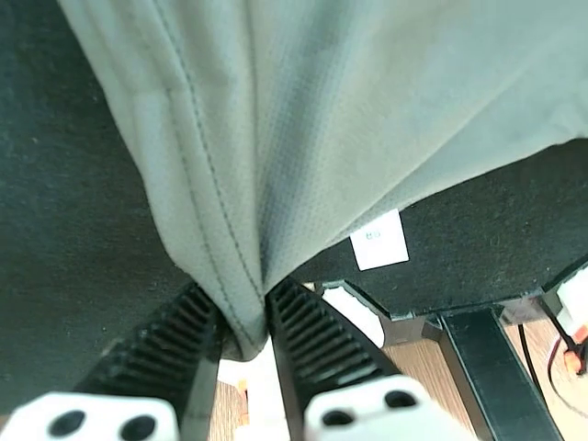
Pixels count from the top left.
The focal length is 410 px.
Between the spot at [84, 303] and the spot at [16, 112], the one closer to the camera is the spot at [16, 112].
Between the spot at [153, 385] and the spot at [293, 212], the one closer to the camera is the spot at [153, 385].
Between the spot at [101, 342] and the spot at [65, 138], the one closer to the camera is the spot at [65, 138].
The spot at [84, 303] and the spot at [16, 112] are 0.104 metres apart.
